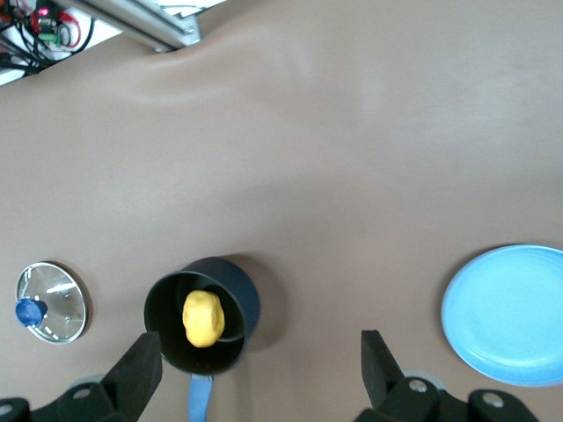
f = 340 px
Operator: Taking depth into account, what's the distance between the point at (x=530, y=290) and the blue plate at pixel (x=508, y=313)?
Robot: Best guess: 0.043m.
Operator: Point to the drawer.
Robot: No drawer in view, so I can't say.
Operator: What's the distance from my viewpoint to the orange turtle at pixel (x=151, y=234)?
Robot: I don't see an orange turtle.
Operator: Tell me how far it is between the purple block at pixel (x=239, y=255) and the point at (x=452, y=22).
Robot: I can't see the purple block here.
